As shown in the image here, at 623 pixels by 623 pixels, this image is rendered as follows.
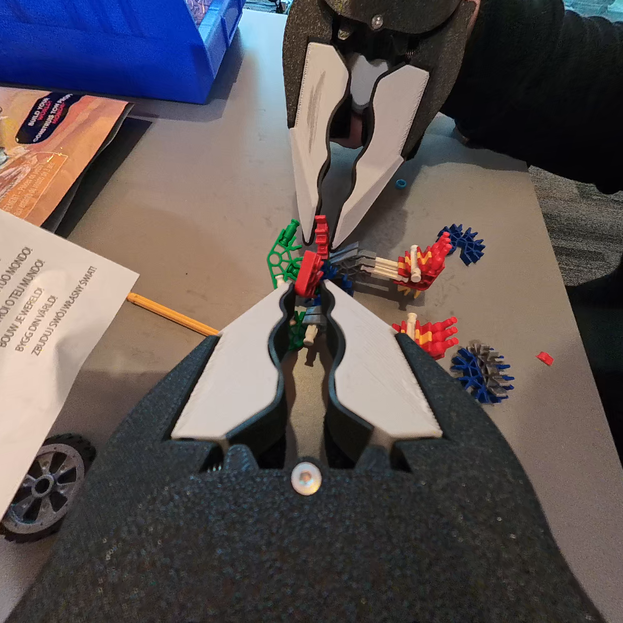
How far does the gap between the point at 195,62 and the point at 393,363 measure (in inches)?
12.42

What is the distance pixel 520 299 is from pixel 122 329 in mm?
291

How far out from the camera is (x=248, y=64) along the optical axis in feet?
1.02

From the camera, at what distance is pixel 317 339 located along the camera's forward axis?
0.18 metres

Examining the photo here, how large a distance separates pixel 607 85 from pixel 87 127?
422 millimetres

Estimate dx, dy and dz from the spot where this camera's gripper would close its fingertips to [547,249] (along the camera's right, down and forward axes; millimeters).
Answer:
(203, -38, 73)

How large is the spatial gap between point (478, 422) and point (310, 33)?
0.632ft

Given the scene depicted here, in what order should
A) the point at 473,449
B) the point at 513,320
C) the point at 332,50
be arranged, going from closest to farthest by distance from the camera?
the point at 473,449 → the point at 332,50 → the point at 513,320

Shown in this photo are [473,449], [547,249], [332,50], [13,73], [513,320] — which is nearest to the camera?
[473,449]

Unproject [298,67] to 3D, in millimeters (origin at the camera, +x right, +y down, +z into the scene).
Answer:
(-7, -131, 141)

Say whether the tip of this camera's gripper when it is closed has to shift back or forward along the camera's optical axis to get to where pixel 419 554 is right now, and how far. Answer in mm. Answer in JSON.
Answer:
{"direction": "back", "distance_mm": 110}

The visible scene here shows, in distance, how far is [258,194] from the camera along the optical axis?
0.755ft

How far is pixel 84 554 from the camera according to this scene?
0.148 ft

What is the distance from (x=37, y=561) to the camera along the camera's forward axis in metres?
0.13

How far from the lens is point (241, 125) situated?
265mm

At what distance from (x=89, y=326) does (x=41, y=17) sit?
12.59 inches

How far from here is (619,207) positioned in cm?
131.4

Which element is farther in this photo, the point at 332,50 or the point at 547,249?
the point at 547,249

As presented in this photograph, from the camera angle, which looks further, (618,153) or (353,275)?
(618,153)

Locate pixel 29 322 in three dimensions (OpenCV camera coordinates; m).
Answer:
(-0.082, 0.003, 0.075)

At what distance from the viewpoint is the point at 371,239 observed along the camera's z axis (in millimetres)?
218

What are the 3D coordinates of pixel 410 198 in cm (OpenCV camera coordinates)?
(9.1, -10.4, 23.9)

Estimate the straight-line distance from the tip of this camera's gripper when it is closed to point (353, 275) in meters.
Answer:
0.05

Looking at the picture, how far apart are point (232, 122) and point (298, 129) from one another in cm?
16.6

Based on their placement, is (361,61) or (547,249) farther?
(547,249)

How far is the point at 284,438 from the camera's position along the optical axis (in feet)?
0.51

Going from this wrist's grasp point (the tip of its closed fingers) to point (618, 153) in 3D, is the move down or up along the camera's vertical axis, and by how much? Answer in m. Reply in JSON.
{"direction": "up", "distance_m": 0.129}
